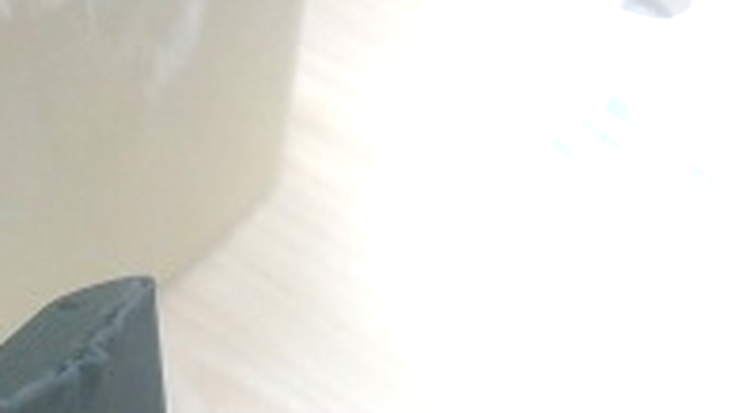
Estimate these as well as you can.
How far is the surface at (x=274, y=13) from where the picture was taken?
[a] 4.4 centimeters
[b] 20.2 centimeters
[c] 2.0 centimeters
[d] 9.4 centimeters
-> [b]
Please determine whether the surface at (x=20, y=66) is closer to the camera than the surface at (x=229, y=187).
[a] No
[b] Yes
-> [b]
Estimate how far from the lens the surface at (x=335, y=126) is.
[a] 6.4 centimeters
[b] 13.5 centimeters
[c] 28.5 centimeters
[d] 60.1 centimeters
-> [c]
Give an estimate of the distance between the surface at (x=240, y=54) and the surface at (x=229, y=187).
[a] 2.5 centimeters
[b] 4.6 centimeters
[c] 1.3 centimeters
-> [b]
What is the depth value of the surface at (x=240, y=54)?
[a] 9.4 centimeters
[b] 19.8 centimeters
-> [b]
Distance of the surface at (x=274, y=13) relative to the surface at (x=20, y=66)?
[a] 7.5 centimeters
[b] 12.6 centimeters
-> [a]
